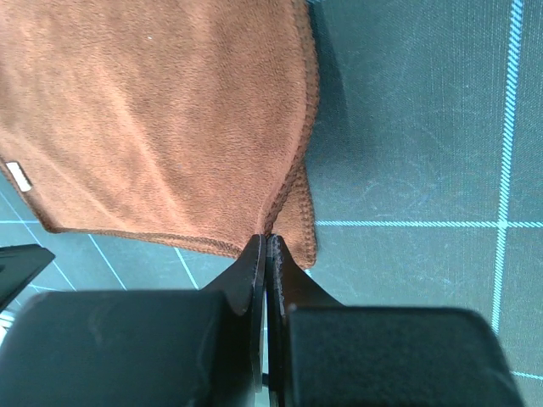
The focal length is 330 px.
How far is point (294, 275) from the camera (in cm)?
9.5
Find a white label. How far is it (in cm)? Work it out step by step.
Pixel: (13, 167)
Opposite edges: (11, 162), (27, 191)
Span in pixels = sqrt((27 - 11)**2 + (191 - 162)**2) = 33 px
Actual span ~ 2.6 cm
Depth = focal length * actual span / span in pixels = 330 * 2.6 / 33 = 26.0 cm
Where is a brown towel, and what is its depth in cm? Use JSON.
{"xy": [157, 118], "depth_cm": 18.3}
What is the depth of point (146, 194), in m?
0.226
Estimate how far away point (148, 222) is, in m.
0.242
